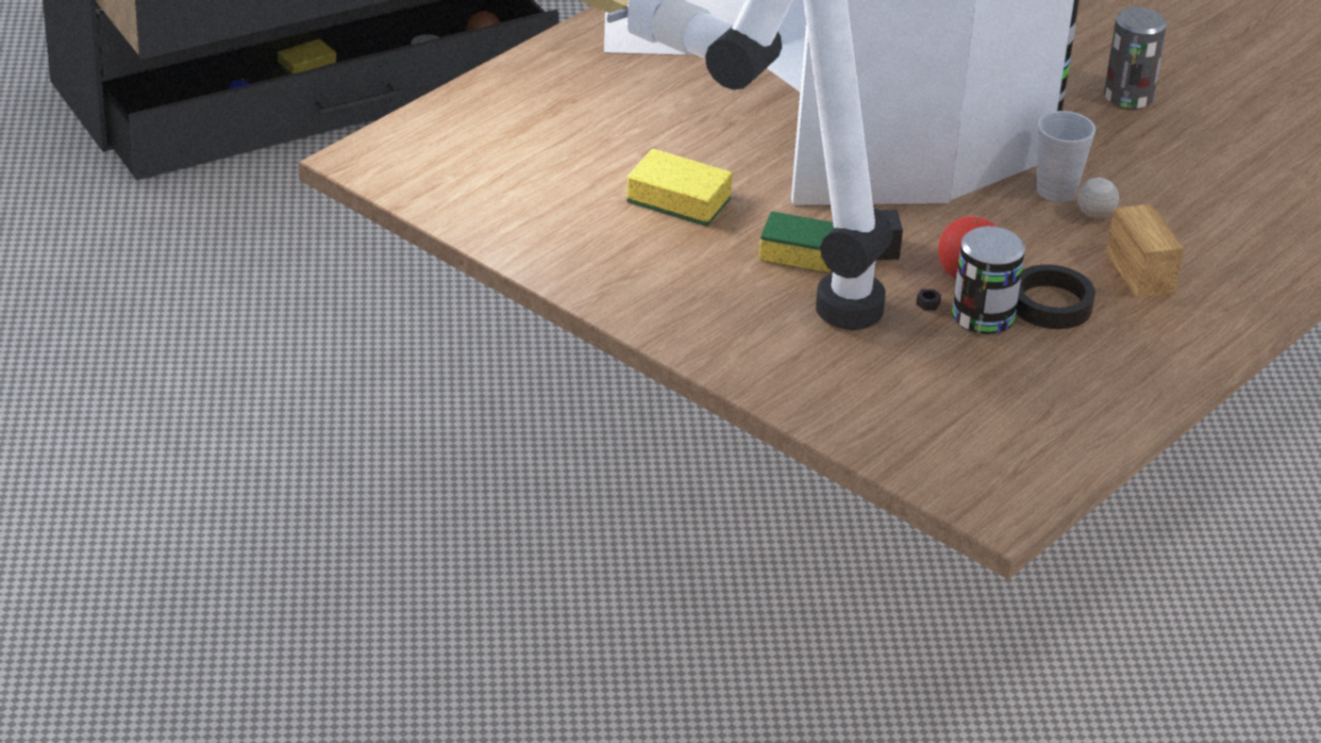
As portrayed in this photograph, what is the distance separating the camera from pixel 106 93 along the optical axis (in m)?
5.247

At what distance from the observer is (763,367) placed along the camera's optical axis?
3329 mm

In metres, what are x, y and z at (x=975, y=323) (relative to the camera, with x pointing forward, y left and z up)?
(3.386, -0.369, 0.056)

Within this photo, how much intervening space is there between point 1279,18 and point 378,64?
6.306 ft

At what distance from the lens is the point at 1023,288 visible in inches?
136.34

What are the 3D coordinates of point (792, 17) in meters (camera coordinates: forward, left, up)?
(3.873, -0.176, 0.475)

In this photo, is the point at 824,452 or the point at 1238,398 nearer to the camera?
the point at 824,452

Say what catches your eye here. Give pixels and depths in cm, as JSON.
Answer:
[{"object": "can", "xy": [988, 280], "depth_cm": 334.5}, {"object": "block", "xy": [1145, 250], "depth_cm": 343.6}]

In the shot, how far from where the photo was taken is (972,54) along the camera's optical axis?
3497 millimetres

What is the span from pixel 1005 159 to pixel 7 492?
1.769m

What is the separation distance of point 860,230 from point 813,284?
0.507ft

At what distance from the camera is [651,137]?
3.706 meters

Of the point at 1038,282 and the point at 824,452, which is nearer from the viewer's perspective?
the point at 824,452

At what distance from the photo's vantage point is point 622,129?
3.717m

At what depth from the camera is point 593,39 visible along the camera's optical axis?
389.4 cm

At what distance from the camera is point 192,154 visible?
5.255 m

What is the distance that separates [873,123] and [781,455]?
1249 millimetres

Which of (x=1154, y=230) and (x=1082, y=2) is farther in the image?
(x=1082, y=2)
